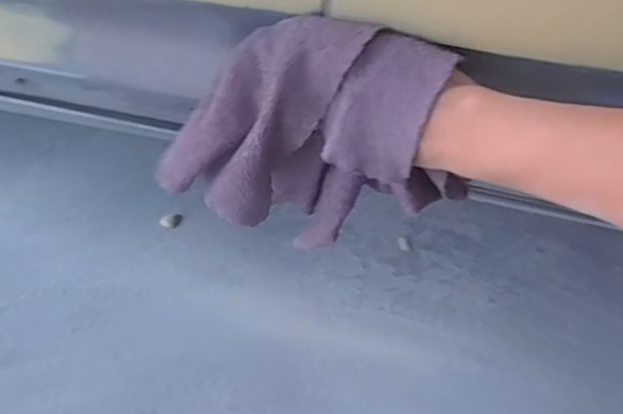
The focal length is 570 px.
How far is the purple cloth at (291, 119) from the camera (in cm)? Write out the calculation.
Opposite edges: (158, 182), (463, 182)
Actual size: about 24.2 cm
Size in pixels = 463 - 158 = 305 px
Depth = focal length * actual size / size in pixels = 570 * 24.2 / 305 = 45.2 cm
